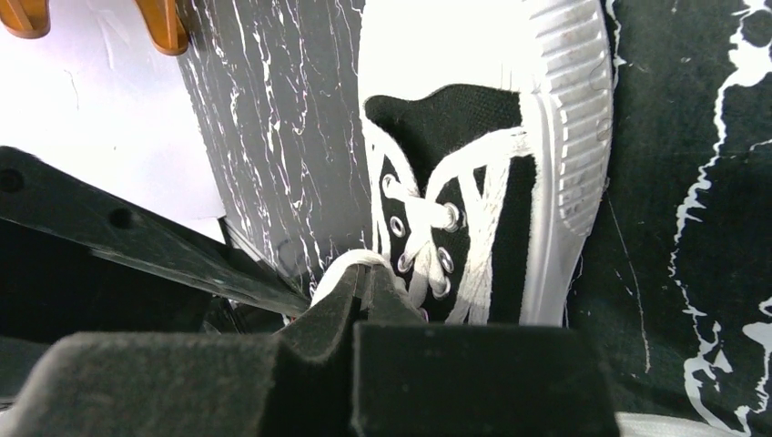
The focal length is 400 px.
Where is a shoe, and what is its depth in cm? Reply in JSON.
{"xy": [486, 70], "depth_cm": 9.8}
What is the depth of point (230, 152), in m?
0.528
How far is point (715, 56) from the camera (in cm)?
9.2
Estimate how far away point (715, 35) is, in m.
0.091
